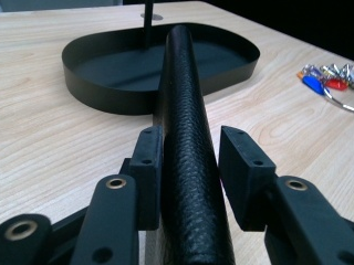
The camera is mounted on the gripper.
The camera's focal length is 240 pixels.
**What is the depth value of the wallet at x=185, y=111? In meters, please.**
0.133 m

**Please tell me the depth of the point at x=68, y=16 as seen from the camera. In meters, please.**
0.439 m

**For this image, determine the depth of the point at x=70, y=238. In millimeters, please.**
63 mm

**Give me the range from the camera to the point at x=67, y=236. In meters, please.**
0.062 m

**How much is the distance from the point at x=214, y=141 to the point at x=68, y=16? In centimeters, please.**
38.3 cm

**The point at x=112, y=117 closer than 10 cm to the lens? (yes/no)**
No

